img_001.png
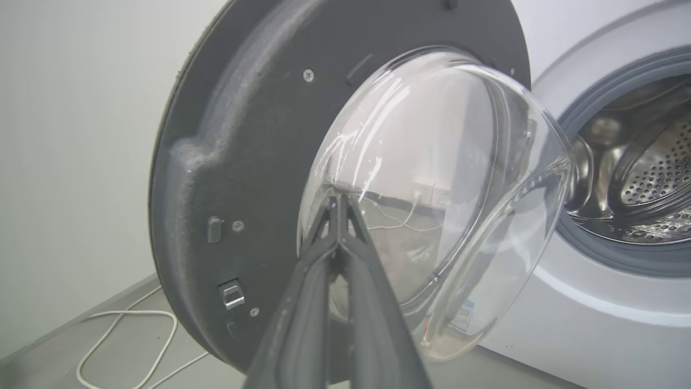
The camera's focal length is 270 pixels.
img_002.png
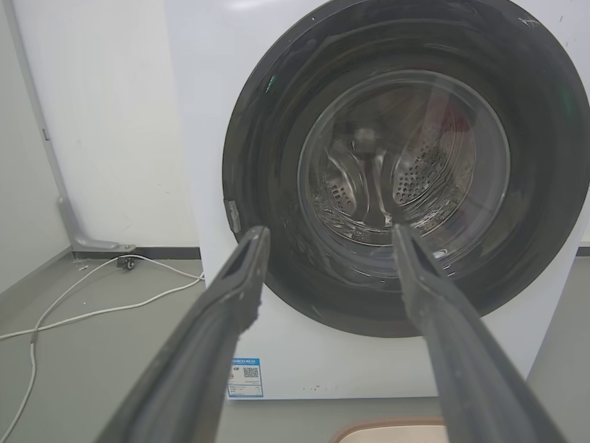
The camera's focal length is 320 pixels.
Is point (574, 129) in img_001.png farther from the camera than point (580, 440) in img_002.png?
No
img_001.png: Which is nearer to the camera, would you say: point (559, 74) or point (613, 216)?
Point (559, 74)
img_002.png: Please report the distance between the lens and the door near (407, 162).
0.48 m
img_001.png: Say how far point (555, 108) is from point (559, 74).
0.05 m
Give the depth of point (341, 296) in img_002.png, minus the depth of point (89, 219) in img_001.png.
-0.08 m
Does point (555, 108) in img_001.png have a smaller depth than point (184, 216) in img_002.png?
Yes
